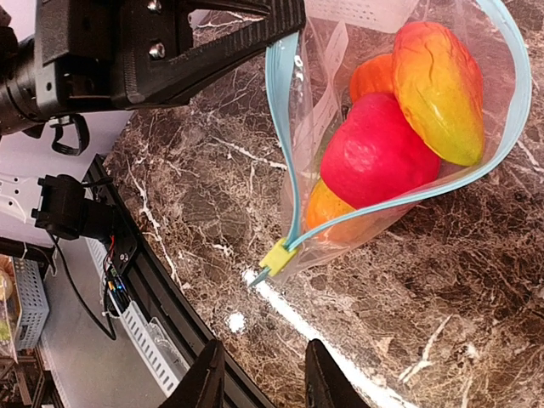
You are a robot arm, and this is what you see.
Can you tell me how I should move the hand, sideways, vertically and forward or back, to get to the bag seen at (482, 20) (centimeters)? Reply in plain English. Answer: In the end effector's own frame, reaching the bag seen at (482, 20) takes a move of 25.8 cm to the right, 18.5 cm up and 24.0 cm forward.
To get my fingers lined up with the food seen at (437, 76), which way and how far do I move sideways (centimeters)? Reply in plain English. Answer: Compared with the fingertips, the food seen at (437, 76) sits off to the side by 8.5 cm to the right.
Need the vertical delta between the gripper's pointing axis and the food seen at (437, 76) in tool coordinates. Answer in centimeters. Reply in plain English. Answer: In the wrist view, the vertical jog that puts the tool tip in line with the food seen at (437, 76) is 9.4 cm up.
how far in front of the tool tip is the food seen at (437, 76), along the approach
Answer in centimeters. Reply in plain English. Answer: Moving straight along its axis, the tool tip reaches the level of the food seen at (437, 76) after 7.1 cm.
